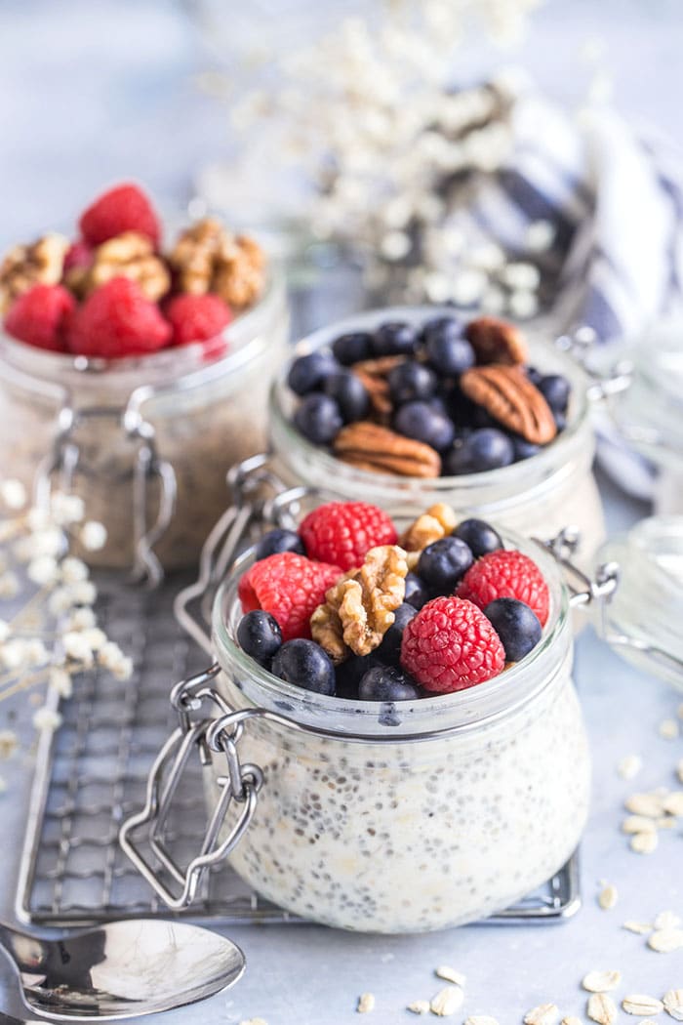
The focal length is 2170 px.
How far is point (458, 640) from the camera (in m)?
0.484
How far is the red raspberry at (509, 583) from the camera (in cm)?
50.7
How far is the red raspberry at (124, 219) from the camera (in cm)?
66.4
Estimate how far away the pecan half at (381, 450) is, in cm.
57.1
